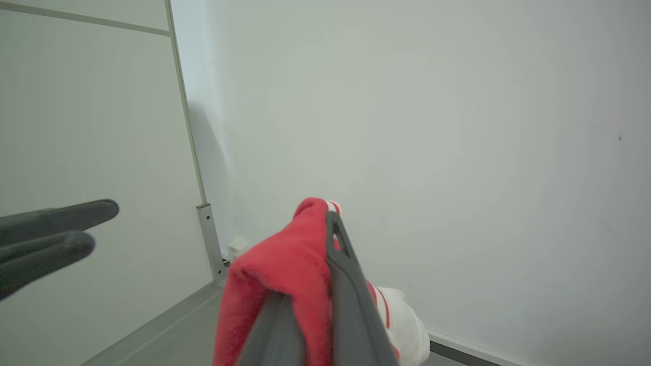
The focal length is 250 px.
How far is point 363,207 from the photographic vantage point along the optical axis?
66.9 cm

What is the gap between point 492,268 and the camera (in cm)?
53.7

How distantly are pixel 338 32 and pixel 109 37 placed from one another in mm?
573

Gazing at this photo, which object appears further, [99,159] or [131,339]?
[131,339]

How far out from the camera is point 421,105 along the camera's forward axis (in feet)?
1.688

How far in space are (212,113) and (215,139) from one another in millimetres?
91

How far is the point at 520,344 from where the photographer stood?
0.552 m

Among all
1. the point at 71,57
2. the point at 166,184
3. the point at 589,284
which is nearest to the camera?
the point at 589,284

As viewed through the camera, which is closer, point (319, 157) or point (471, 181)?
point (471, 181)

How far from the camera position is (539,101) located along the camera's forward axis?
0.409m

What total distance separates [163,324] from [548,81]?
3.818 ft

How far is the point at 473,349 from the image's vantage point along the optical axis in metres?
0.607

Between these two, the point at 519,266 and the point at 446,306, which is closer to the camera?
the point at 519,266

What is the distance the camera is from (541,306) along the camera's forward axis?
50.5 centimetres

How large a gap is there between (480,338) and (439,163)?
45.5 centimetres

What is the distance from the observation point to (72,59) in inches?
20.86

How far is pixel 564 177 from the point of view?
1.384 ft

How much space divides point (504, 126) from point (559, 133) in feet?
0.285

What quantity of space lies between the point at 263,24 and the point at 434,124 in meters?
0.528

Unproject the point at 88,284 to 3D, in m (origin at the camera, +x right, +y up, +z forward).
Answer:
(-0.602, -0.210, 0.604)

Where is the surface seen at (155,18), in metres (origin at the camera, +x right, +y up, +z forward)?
(-0.474, 0.522, 0.666)

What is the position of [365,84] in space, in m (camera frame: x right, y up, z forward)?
(0.096, 0.272, 0.565)

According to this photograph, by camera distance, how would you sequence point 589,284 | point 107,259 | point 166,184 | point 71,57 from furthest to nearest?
point 166,184 → point 107,259 → point 71,57 → point 589,284
